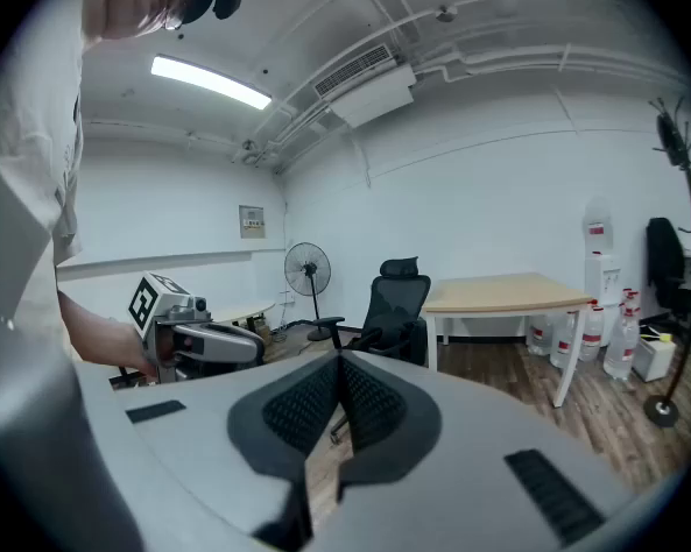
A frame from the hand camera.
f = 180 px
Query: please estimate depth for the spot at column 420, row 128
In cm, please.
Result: Approximately 159.3 cm.
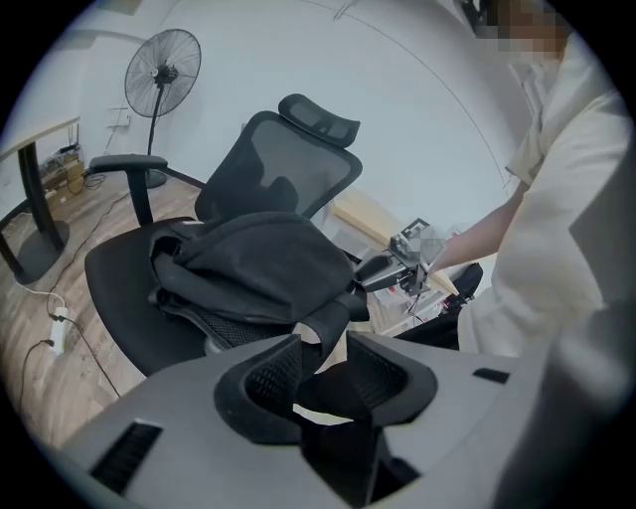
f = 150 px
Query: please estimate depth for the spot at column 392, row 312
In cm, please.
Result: Approximately 158.1 cm.
